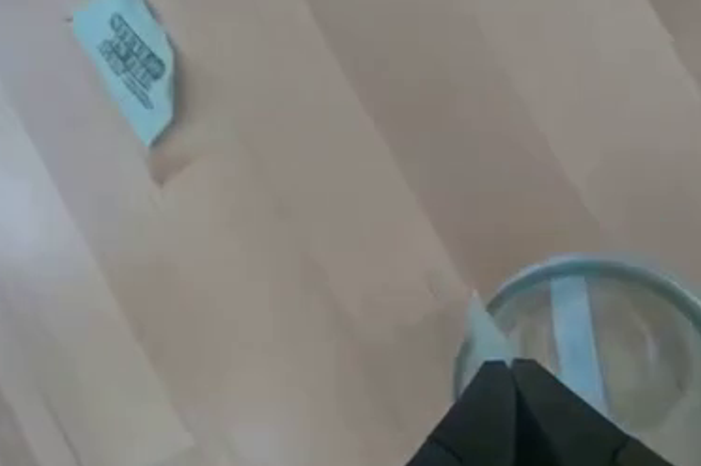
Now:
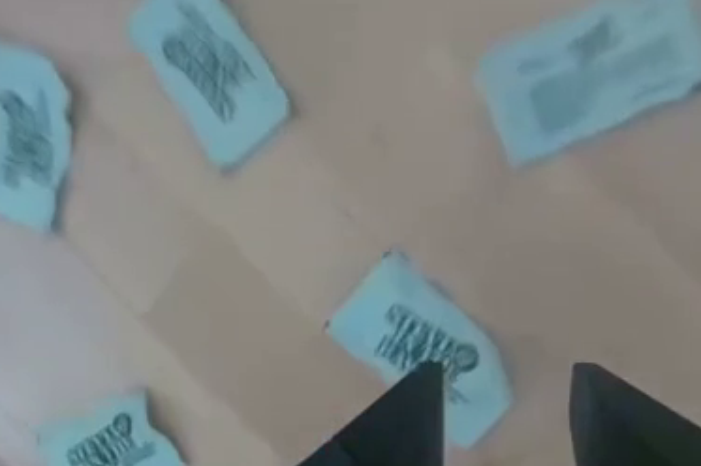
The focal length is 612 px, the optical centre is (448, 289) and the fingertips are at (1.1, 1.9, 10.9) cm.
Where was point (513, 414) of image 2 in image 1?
[177, 128]
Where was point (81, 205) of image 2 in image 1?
out of view
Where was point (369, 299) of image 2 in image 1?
[101, 5]
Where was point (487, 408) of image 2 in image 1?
[160, 116]
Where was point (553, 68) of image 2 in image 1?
out of view
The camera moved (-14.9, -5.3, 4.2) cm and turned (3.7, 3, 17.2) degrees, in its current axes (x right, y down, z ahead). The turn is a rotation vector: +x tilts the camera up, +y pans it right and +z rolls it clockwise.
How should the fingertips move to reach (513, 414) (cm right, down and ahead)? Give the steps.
Same point in image 1: (177, 128)
Lens distortion: small
Without the rotation = (177, 128) rotated by (-3.7, -3, -17.2) degrees = (111, 258)
Parallax in x = 111 - 513 = -402 px
Pixels from centre = 111 - 448 = -337 px
Depth = (focal length * move right - pixels from centre * move ahead) / parallax = (612 * (-14.9) - (-337) * 4.2) / (-402) = (-9118.8 - (-1415.4)) / (-402) = -7703.4 / (-402) = 19.2 cm
Right of the camera = (x - centre x) * depth / focal length = (513 - 448) * 19.2 / 612 = 2.0 cm
Down from the camera = (y - centre y) * depth / focal length = (414 - 289) * 19.2 / 612 = 3.9 cm
Offset = (right, down, depth) - fingertips = (2.0, 3.9, 19.2) - (1.1, 1.9, 10.9) = (0.9, 2.0, 8.3) cm
Between the fingers? no
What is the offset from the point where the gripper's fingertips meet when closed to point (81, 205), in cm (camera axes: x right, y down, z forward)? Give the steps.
Same point in image 1: out of view, so can't triangulate
Depth: about 21.4 cm
Right of the camera: about -13.0 cm
Down from the camera: about -3.0 cm
Offset = (right, down, depth) - fingertips = (-13.0, -3.0, 21.4) - (1.1, 1.9, 10.9) = (-14.1, -4.9, 10.5) cm
Between the fingers? no
